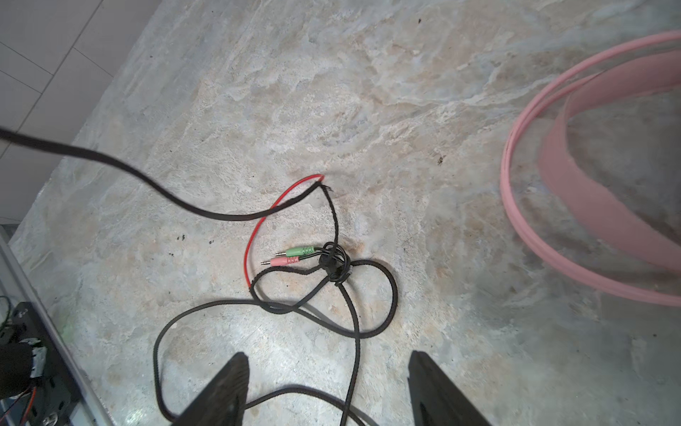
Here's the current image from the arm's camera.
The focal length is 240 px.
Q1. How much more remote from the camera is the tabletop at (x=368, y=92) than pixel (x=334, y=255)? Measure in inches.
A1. 1.5 inches

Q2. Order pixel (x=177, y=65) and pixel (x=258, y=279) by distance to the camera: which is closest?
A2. pixel (x=258, y=279)

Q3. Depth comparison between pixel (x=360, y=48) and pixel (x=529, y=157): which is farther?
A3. pixel (x=360, y=48)

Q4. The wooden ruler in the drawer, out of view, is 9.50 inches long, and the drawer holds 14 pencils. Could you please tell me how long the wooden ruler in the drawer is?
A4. The wooden ruler is 9.50 inches long.

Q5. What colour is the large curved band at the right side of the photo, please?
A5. Pink

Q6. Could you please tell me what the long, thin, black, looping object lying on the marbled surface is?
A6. A cable

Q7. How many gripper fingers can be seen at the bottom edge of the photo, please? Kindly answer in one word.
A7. Two

